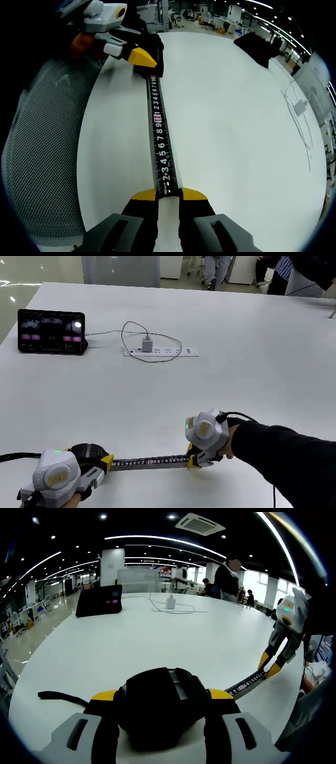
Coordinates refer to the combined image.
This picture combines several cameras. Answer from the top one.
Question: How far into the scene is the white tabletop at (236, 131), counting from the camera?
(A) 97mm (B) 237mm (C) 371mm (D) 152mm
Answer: (D) 152mm

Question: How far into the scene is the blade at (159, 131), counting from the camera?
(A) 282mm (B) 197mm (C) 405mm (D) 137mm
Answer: (D) 137mm

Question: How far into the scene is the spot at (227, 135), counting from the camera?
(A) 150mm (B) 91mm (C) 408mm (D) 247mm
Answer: (A) 150mm

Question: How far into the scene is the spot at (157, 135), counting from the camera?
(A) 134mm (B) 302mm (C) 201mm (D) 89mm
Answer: (A) 134mm

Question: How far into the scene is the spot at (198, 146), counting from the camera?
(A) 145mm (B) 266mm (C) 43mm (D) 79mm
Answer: (A) 145mm

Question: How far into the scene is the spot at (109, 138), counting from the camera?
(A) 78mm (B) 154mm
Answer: (B) 154mm

